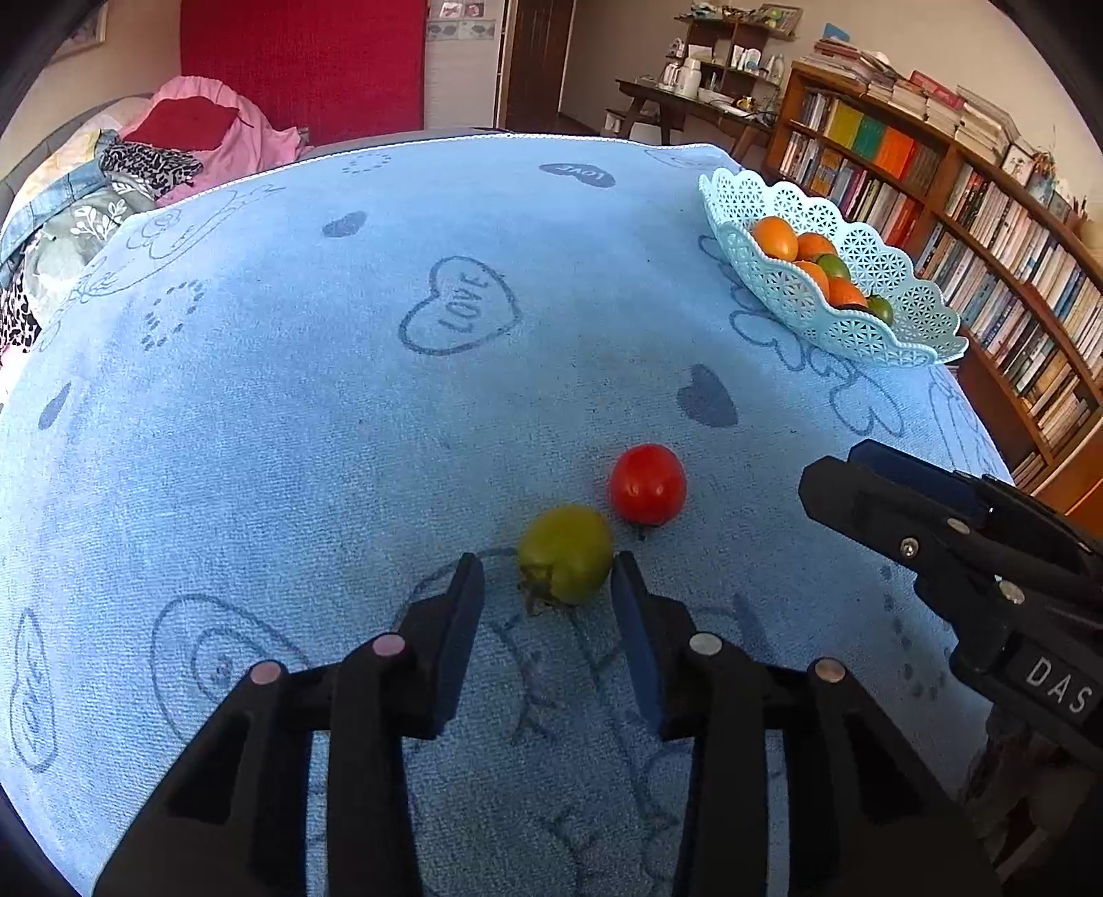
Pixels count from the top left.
width across the green fruit seen at (564, 555) (millimeters) = 27
the red tomato est. width (millimeters) = 26
sensor-to-red tomato distance (millimeters) = 132
estimated 3D distance, the green fruit seen at (564, 555) to the blue cloth seen at (316, 381) (millimeters) = 127
